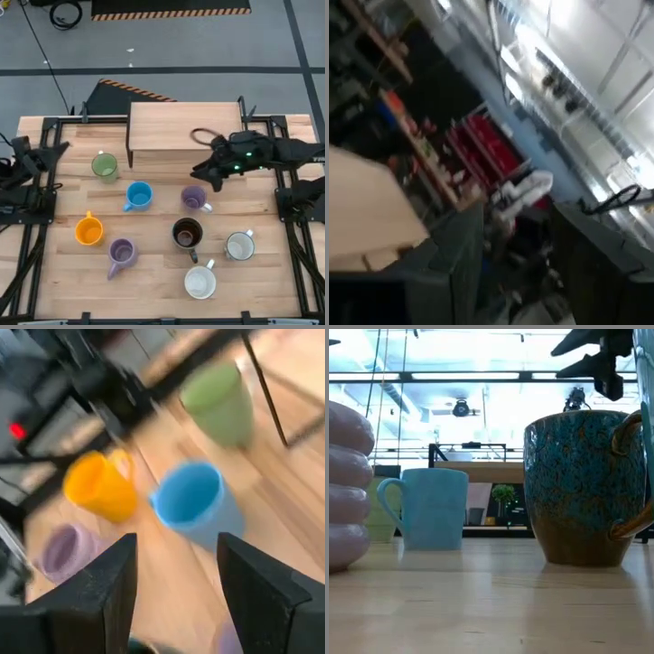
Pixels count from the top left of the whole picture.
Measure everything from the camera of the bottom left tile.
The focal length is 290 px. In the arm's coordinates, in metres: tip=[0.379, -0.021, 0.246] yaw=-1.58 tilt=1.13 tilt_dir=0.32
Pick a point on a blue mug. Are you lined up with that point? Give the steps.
Blue mug: pixel (193, 501)
Where the gripper would land if it went straight down: (316, 650)
Offset right in the picture ~ -0.090 m
Offset up in the picture ~ 0.185 m
Picture right, in the arm's axes = (cos(yaw), sin(yaw)) = (cos(-1.58), sin(-1.58)) = (-0.009, -1.000)
Picture up, in the arm's axes = (-sin(yaw), cos(yaw)) = (1.000, -0.009)
Move = offset right * picture right + offset up * picture up = -0.090 * (-0.009, -1.000) + 0.185 * (1.000, -0.009) = (0.186, 0.088) m
Target = tip + move = (0.379, -0.021) + (0.186, 0.088) = (0.565, 0.067) m
Distance to move = sqrt(0.186**2 + 0.088**2) = 0.206 m
Lined up (within 0.02 m)? 0.206 >= 0.02, so no
